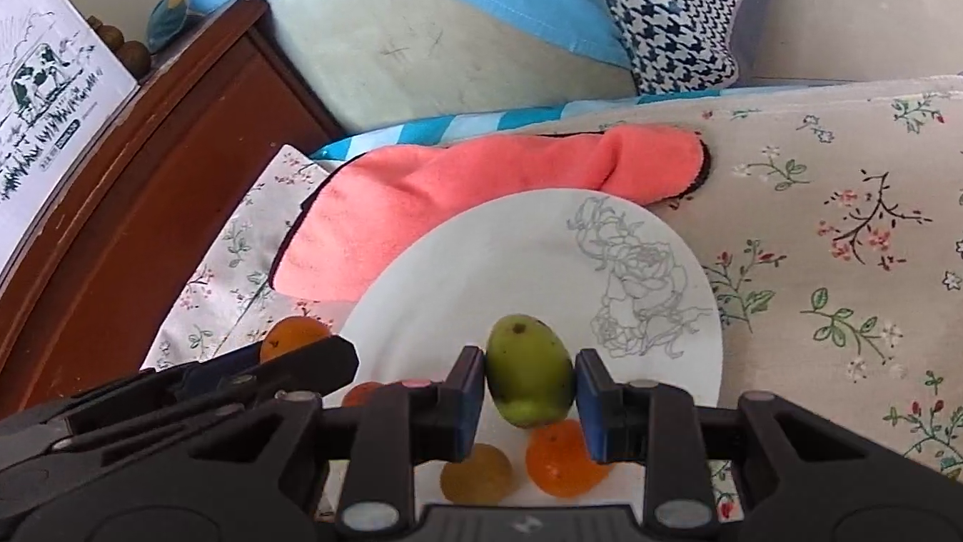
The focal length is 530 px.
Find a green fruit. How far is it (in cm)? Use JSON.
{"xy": [531, 378], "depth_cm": 13.4}
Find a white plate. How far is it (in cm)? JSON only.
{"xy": [587, 262], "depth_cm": 25.7}
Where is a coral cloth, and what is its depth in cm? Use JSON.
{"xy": [392, 195], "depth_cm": 33.6}
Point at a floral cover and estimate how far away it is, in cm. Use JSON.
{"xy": [872, 233], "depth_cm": 20.4}
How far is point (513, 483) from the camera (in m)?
0.200
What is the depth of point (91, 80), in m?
0.345
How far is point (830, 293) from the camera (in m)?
0.198
